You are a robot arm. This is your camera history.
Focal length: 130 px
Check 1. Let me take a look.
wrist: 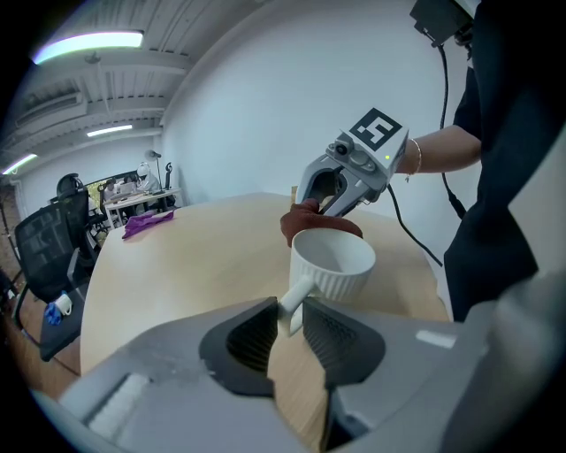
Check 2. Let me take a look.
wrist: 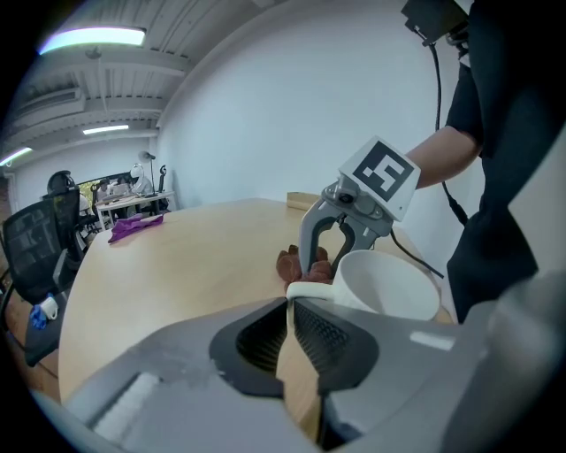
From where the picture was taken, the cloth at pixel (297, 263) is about 18.7 centimetres away.
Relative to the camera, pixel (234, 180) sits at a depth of 109.3 centimetres.
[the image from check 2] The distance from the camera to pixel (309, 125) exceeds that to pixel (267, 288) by 44.7 centimetres.
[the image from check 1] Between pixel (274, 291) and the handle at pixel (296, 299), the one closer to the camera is the handle at pixel (296, 299).
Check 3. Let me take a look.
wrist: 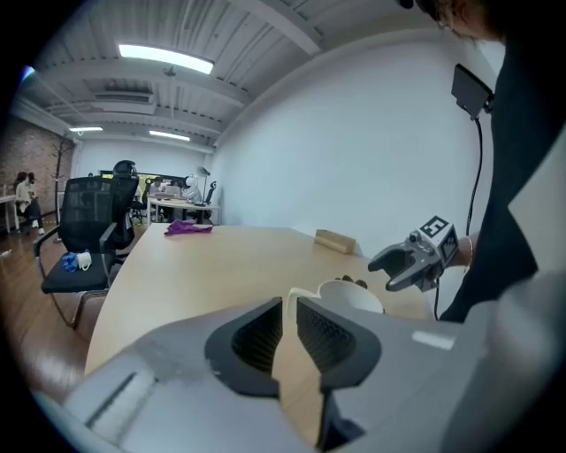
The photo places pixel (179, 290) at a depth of 20.7 centimetres.
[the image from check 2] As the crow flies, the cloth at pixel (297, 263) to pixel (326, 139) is 71.1 centimetres.
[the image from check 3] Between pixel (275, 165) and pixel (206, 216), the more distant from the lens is pixel (206, 216).
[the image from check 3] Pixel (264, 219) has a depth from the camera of 144.7 centimetres.
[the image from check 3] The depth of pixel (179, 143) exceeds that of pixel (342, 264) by 262.5 centimetres.
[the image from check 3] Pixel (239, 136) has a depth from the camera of 216.9 centimetres.
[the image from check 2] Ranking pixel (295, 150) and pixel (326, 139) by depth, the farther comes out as pixel (295, 150).
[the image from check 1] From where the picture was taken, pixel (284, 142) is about 77.8 centimetres away.
